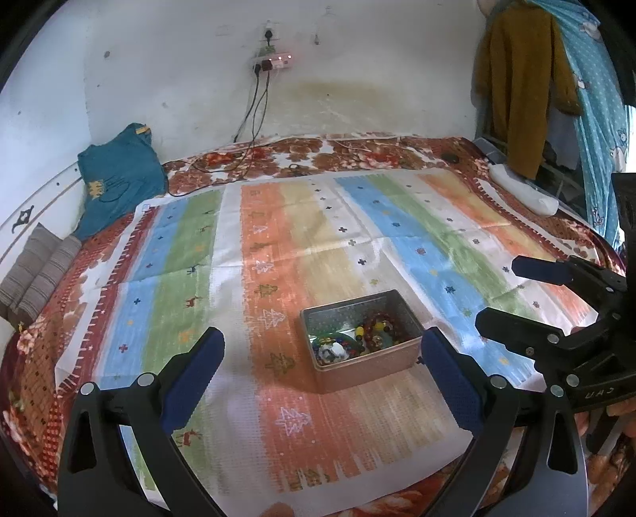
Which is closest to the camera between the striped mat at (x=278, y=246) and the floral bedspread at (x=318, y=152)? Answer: the striped mat
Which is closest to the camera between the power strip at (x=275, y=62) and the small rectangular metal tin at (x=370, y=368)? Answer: the small rectangular metal tin
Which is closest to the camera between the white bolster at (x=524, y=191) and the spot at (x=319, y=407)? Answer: the spot at (x=319, y=407)
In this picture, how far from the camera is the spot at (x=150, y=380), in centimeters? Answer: around 6.2 cm
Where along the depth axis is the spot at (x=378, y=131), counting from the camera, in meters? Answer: around 1.068 m
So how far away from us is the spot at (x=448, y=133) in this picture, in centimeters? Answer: around 110.9 cm
